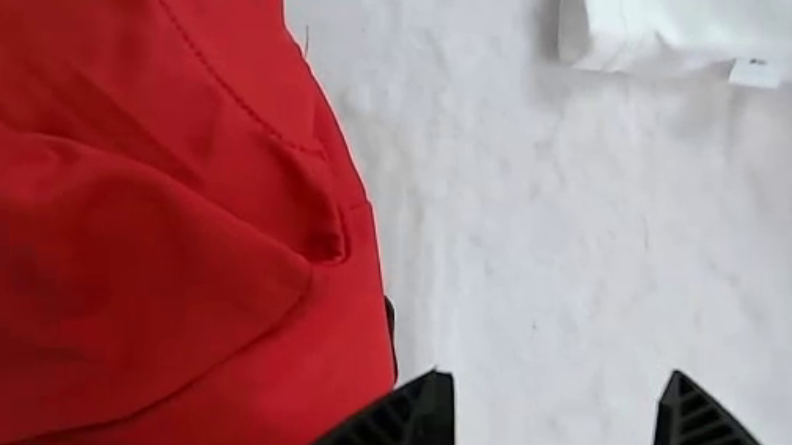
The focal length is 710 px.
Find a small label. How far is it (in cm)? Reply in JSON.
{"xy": [750, 71], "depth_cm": 23.8}
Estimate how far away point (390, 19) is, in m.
0.252
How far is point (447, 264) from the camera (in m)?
0.258
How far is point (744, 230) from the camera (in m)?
0.244
